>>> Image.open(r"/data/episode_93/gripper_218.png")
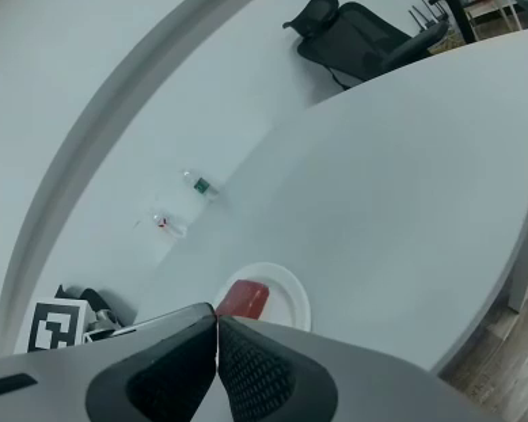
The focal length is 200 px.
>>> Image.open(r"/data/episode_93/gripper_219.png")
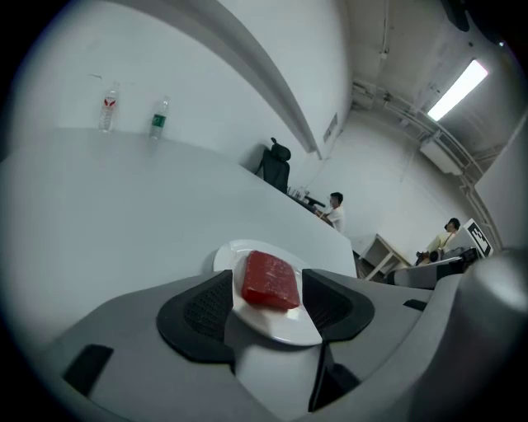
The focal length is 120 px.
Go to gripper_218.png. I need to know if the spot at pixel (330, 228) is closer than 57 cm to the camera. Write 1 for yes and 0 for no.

1

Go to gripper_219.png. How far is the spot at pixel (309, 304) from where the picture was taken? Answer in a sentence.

The range from the camera to the spot at pixel (309, 304) is 7.8 cm.

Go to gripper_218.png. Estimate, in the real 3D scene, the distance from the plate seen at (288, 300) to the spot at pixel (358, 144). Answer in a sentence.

Measured in 3D, the distance from the plate seen at (288, 300) to the spot at pixel (358, 144) is 24.7 cm.

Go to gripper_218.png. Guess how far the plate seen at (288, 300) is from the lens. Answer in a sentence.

The z-distance from the camera to the plate seen at (288, 300) is 19.2 cm.

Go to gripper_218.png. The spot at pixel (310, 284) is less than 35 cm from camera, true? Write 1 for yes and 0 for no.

1

